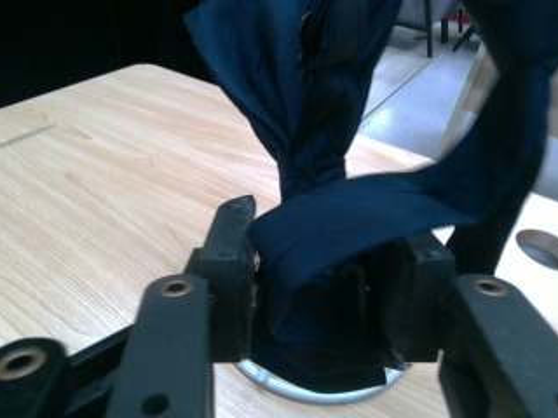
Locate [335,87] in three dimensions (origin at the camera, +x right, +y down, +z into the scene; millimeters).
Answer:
(13, -27, 83)

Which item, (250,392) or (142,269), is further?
(142,269)

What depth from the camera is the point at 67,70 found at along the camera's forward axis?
1126 millimetres

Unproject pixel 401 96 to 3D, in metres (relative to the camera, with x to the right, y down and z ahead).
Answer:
(0.726, -0.664, 2.229)

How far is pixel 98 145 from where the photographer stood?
0.376 m

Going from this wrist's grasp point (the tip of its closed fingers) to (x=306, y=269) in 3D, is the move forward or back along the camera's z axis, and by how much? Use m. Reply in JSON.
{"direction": "back", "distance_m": 0.036}

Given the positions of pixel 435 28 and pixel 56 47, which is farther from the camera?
pixel 435 28

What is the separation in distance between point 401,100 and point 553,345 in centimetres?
234.0

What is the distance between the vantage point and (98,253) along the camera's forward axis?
0.885ft

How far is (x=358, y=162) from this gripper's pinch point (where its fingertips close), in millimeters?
292

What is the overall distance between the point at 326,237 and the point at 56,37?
1.267m

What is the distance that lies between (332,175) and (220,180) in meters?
0.263

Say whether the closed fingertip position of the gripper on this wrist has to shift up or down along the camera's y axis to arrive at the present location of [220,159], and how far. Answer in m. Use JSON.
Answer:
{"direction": "up", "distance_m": 0.056}

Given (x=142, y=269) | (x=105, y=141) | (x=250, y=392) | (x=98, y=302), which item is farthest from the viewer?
(x=105, y=141)

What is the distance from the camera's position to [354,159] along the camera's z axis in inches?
15.54

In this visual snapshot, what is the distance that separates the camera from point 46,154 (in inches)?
14.09

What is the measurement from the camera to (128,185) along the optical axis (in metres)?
0.331

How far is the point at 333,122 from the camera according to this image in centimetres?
8.8

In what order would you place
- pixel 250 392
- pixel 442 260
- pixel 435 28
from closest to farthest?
pixel 442 260 < pixel 250 392 < pixel 435 28

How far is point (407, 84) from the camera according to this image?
7.819ft

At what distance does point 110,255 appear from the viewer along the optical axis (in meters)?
0.269

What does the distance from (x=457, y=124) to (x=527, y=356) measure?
59.28 inches

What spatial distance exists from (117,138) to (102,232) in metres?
0.142

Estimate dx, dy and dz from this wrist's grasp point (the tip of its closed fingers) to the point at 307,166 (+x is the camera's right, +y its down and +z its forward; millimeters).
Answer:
(-2, -17, -19)

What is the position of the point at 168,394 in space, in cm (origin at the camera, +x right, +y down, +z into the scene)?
(-1.4, 2.4, 4.8)

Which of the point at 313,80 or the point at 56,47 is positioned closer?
the point at 313,80
